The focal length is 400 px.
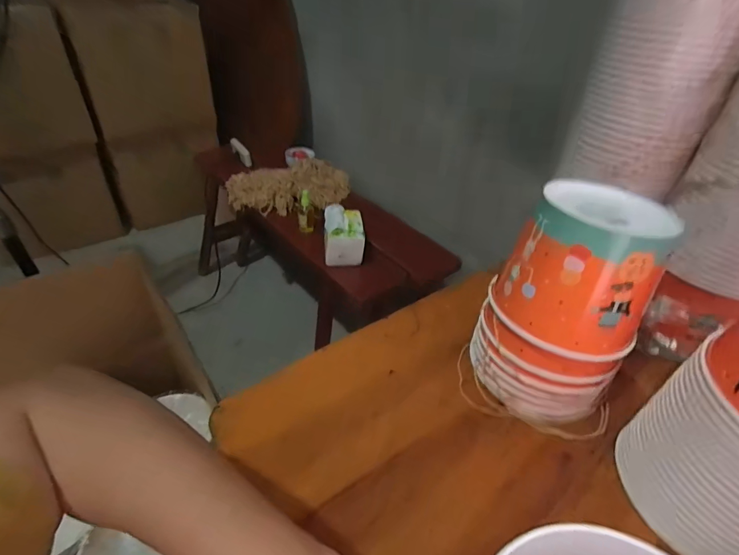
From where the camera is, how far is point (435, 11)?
39.49 inches

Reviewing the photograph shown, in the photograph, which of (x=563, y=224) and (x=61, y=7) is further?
(x=61, y=7)

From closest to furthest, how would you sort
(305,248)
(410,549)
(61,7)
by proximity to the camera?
1. (410,549)
2. (305,248)
3. (61,7)

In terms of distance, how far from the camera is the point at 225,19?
1.472m

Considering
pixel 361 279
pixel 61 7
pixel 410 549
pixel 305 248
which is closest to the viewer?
pixel 410 549

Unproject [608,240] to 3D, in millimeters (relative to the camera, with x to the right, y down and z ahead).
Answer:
(224, -35, 372)

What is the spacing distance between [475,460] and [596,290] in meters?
0.218

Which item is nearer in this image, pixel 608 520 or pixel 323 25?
pixel 608 520

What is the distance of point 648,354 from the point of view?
556 millimetres

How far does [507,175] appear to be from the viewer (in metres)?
1.131

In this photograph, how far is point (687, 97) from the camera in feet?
1.478

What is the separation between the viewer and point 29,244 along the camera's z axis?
1166mm

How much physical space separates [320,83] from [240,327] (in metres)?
0.989

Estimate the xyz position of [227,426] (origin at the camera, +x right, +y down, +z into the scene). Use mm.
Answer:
(-156, 164, 436)

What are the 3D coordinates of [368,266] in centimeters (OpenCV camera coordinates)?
(-0.2, -2.8, 100.3)

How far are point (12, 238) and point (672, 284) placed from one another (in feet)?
4.916

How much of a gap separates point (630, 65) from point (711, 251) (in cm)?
23.8

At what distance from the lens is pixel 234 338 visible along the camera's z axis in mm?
1452

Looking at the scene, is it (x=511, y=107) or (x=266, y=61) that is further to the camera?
(x=266, y=61)

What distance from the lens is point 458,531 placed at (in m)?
0.377

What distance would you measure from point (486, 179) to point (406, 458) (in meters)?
0.895

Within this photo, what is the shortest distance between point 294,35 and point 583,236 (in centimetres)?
158.0

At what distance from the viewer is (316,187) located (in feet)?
4.025
